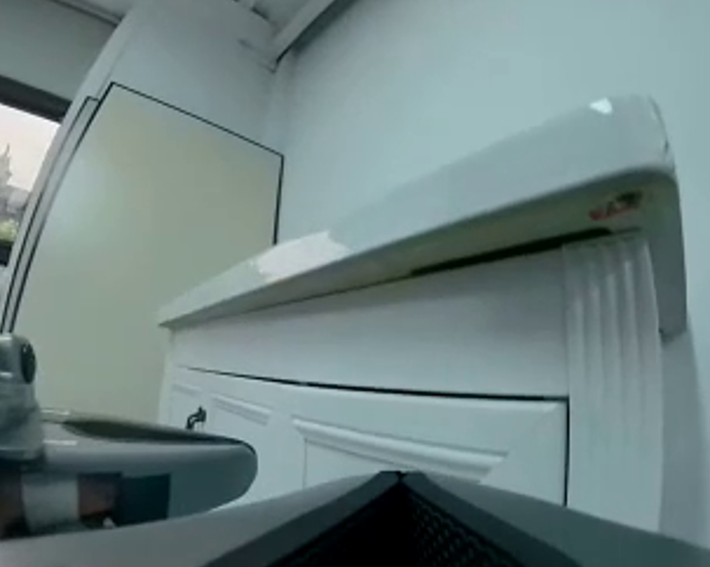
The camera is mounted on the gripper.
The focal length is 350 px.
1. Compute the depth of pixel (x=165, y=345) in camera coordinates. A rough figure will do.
1.23 m
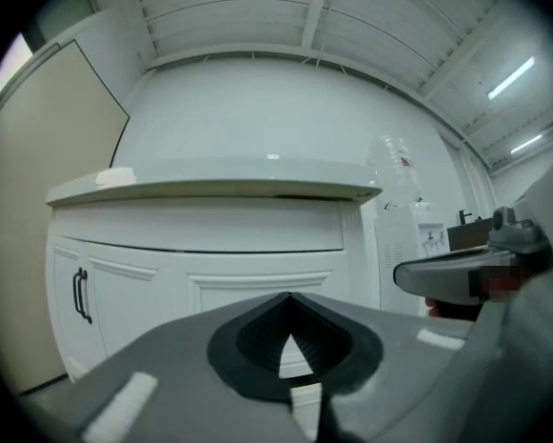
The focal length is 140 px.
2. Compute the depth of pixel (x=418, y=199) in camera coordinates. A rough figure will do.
0.58 m
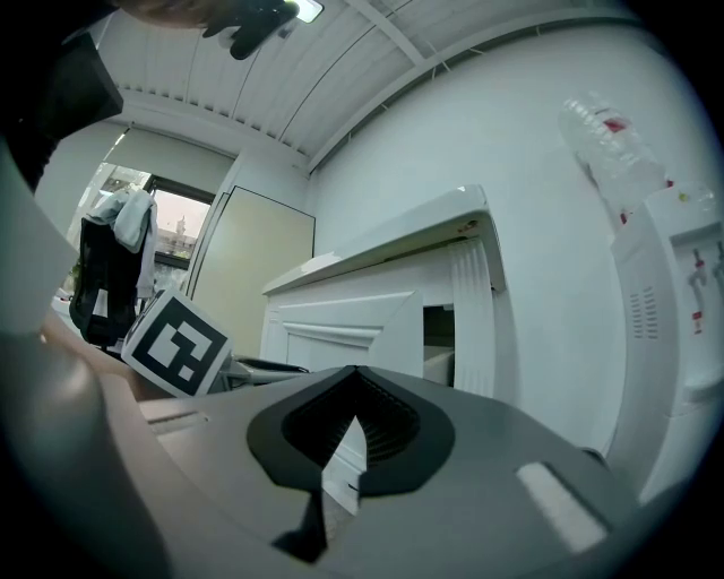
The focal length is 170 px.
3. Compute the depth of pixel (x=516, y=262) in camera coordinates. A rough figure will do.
0.49 m
